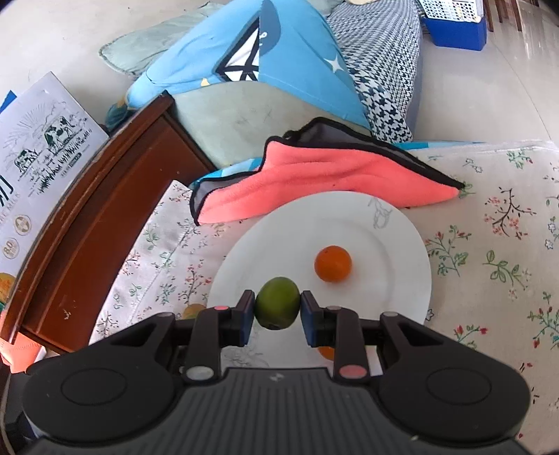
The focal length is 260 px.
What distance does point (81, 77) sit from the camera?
1.640 feet

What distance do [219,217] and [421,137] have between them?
0.742 metres

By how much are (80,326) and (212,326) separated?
389 mm

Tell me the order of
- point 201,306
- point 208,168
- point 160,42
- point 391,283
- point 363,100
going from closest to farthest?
point 391,283
point 201,306
point 363,100
point 208,168
point 160,42

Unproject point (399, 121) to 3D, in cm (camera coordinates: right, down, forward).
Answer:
(21.3, -19.4, 38.0)

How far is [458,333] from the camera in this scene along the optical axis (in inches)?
5.45

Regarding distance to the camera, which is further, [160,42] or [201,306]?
[160,42]

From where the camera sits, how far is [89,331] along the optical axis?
323 mm

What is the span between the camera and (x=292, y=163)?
0.961 feet

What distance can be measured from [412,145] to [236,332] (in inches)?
11.28

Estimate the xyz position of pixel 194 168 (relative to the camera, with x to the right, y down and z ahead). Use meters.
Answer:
(-0.155, -0.129, 0.471)

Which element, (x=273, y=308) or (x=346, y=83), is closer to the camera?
(x=273, y=308)

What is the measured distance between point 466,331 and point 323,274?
0.396 feet

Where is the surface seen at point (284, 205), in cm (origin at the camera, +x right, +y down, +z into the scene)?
(1.0, -3.2, 28.4)

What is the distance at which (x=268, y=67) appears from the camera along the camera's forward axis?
27.0 centimetres

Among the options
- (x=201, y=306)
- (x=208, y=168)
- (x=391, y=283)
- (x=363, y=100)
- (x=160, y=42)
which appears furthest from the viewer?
(x=160, y=42)

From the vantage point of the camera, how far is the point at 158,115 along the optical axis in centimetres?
38.1

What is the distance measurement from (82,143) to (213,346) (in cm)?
45.9

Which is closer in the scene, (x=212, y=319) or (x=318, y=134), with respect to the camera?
(x=212, y=319)

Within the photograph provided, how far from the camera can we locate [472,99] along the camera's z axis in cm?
69.3

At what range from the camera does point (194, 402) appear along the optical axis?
0.149ft

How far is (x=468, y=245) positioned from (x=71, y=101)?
1.945 feet

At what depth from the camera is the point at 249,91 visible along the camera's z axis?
318 mm
